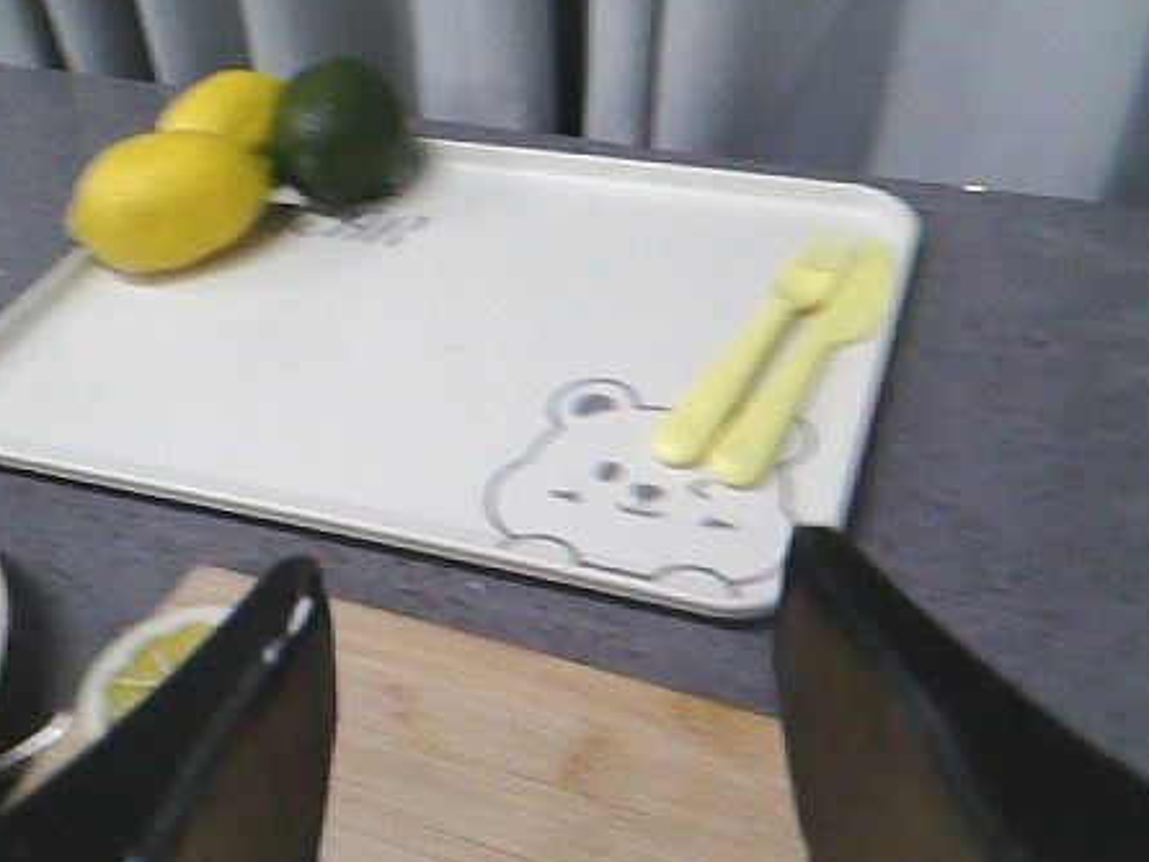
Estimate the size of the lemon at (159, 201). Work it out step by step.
Real size ≈ 8.6 cm
Endpoints: (71, 201), (264, 201)
Apparent size = 264 − 71 = 193 px
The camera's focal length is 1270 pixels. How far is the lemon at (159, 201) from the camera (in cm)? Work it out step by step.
Depth = focal length × real size / apparent size = 1270 × 8.6 / 193 = 56.6 cm
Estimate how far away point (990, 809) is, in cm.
7.0
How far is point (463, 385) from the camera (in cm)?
52.2
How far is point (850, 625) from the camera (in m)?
0.09
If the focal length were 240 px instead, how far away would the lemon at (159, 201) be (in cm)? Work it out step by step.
Depth = focal length × real size / apparent size = 240 × 8.6 / 193 = 10.7 cm
